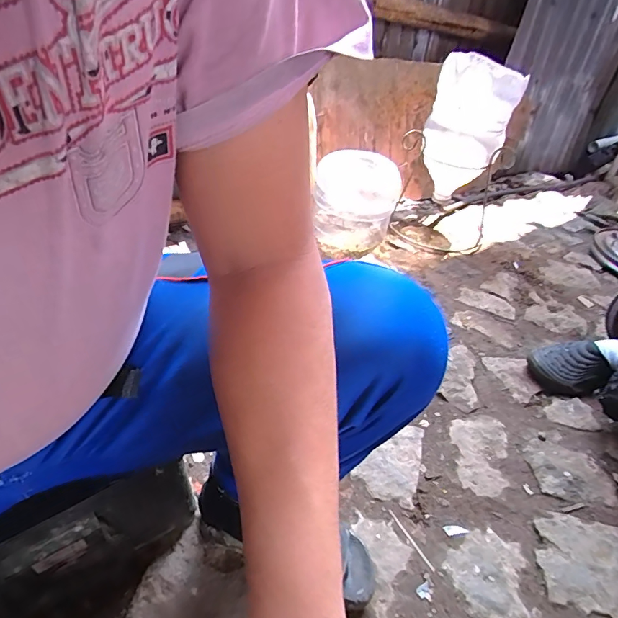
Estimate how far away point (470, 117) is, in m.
1.254
